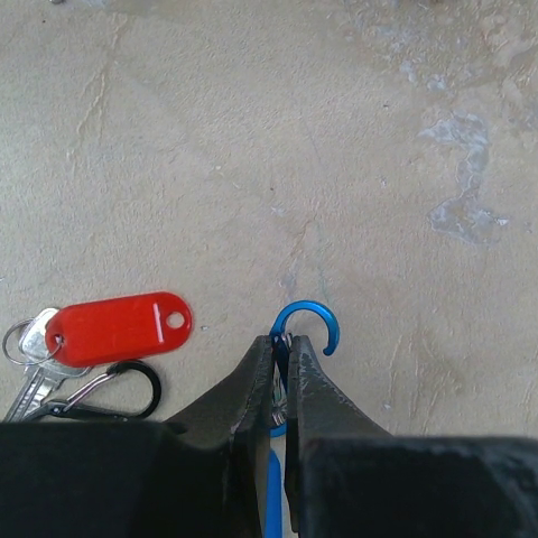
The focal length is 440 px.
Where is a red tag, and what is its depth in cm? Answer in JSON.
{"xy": [96, 333], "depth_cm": 15.2}
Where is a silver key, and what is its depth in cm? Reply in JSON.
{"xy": [45, 376], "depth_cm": 15.1}
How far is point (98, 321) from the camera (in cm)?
15.2
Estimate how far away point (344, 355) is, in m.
0.175
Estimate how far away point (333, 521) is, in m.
0.029
